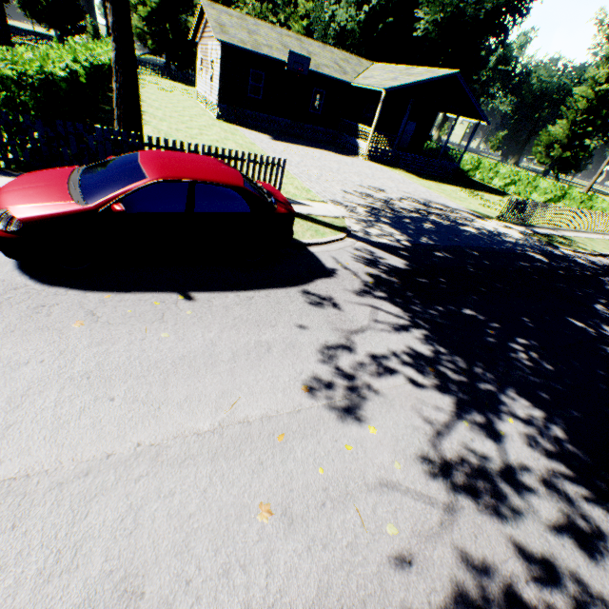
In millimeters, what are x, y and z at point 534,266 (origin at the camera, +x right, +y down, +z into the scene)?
(8254, -1350, 10938)

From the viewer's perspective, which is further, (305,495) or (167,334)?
(167,334)

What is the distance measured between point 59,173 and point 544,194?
33146mm

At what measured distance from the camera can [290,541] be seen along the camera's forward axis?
105 inches

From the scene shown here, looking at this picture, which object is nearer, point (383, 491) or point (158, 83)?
point (383, 491)

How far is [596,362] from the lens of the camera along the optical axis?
6.45 metres

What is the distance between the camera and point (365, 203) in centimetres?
1280

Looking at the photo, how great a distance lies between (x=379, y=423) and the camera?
153 inches

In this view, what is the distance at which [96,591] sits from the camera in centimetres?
216

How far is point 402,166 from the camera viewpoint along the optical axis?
2370cm

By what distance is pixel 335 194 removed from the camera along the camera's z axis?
41.9ft

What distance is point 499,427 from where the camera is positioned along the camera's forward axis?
14.1ft

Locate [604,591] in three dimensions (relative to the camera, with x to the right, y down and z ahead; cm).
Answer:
(289, 276, 293)

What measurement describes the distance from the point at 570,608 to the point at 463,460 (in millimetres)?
1369

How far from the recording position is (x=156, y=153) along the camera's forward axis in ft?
18.0

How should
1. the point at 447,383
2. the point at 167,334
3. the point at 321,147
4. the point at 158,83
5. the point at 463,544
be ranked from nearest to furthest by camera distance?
the point at 463,544
the point at 167,334
the point at 447,383
the point at 321,147
the point at 158,83

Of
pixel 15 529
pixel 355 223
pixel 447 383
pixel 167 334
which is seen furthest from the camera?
pixel 355 223

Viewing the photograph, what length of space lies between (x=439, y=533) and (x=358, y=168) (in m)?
19.8

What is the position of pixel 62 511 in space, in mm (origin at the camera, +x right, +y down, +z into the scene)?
(-1960, 1675, 2465)

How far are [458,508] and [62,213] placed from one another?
20.6 ft

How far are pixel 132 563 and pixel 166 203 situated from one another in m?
4.59

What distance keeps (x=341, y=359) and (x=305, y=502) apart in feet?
6.97

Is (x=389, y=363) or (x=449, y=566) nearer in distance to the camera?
(x=449, y=566)
